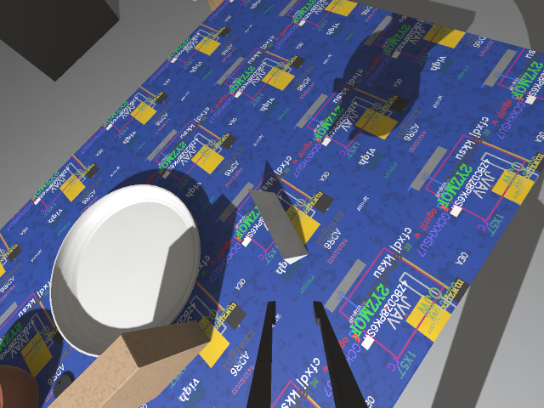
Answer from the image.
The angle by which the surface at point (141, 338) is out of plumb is 0 deg.
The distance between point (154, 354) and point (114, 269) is 7.7 inches.
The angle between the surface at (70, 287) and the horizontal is 33 deg.
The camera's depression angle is 66 deg.
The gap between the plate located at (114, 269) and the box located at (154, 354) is 0.4 inches.
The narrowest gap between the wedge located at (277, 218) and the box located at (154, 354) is 5.2 inches.
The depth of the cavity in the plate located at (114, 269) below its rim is 0.9 inches.
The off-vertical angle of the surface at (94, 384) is 90 deg.
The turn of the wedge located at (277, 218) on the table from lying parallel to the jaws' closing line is 63 deg.
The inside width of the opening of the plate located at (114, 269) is 8.6 inches.
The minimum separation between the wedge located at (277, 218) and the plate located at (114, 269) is 3.4 inches.
